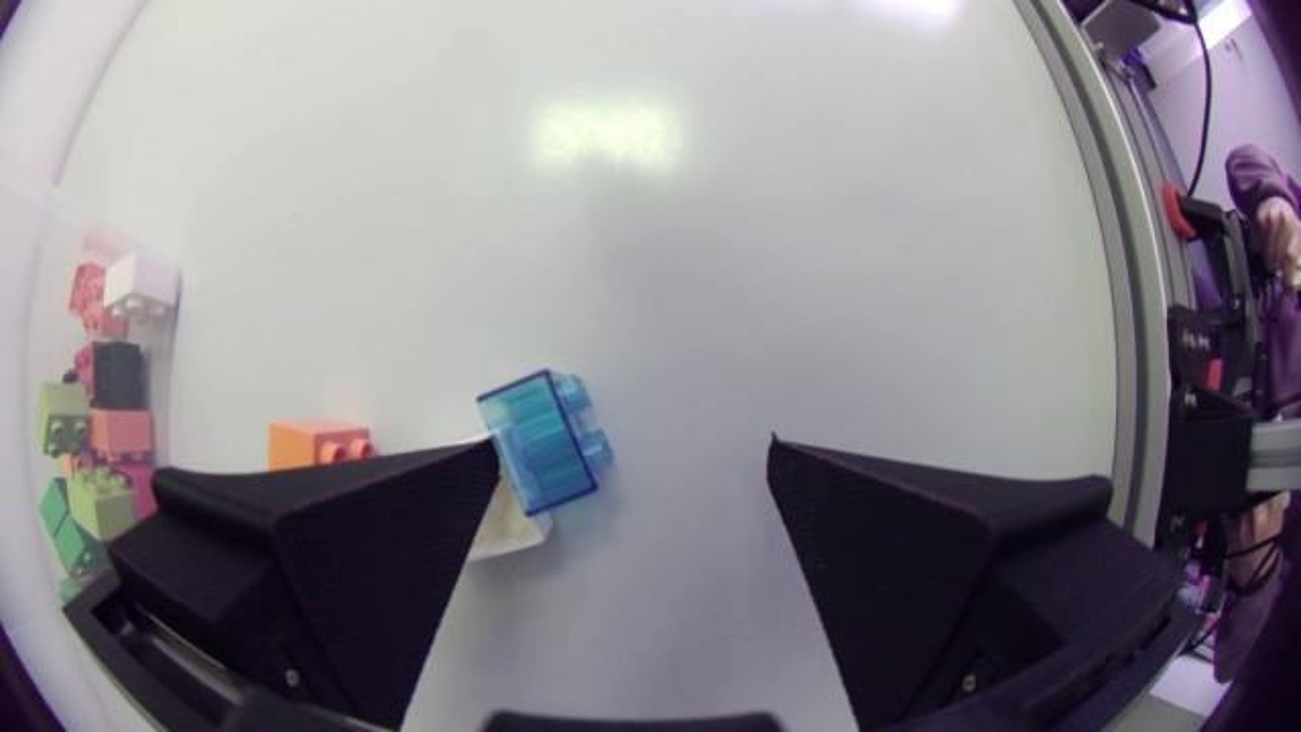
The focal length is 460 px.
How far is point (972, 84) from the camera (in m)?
0.157
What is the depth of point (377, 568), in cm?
5.4
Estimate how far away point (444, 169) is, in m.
0.145
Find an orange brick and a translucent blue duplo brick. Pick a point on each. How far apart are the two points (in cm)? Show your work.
Orange brick: pixel (318, 442), depth ≈ 10.4 cm
Translucent blue duplo brick: pixel (545, 442), depth ≈ 10.5 cm
Difference across the image ≈ 6.7 cm
Depth difference = 10.5 - 10.4 = 0.1 cm
Total distance = sqrt(difference across the image^2 + depth difference^2) = sqrt(6.7^2 + 0.1^2) = 6.7 cm
